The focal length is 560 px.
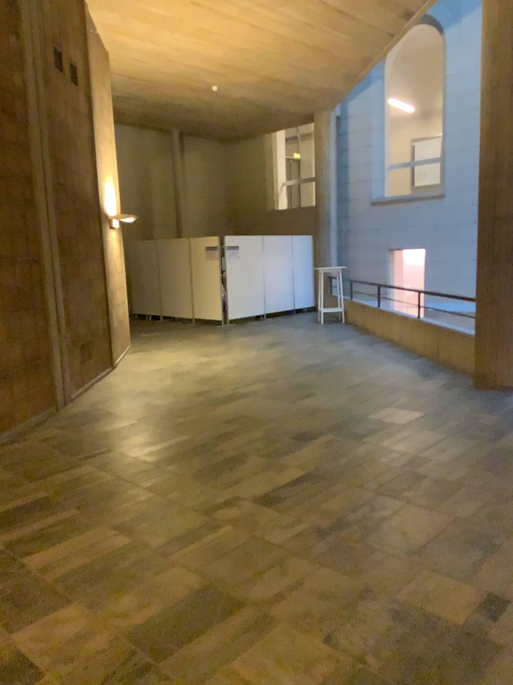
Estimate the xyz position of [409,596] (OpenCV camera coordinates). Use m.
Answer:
(0.68, 1.16, 2.50)

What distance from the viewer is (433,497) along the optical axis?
3455 millimetres

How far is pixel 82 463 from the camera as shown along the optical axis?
13.9ft

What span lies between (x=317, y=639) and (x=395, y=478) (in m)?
1.68

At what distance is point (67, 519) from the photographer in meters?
3.34

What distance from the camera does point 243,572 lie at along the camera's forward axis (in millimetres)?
2732

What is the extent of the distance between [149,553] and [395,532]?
51.7 inches

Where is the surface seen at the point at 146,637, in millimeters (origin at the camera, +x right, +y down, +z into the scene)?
(-441, 1225, 2295)

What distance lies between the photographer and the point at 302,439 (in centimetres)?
466

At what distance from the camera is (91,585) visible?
8.71ft

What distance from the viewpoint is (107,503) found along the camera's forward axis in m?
3.55

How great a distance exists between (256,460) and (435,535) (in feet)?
5.09

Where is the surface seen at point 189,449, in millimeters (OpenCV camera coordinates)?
(-524, 912, 4504)

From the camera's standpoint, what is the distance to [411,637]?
7.38 ft

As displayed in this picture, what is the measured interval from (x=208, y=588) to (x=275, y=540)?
0.53m

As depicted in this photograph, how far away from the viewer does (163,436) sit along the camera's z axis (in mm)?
4844
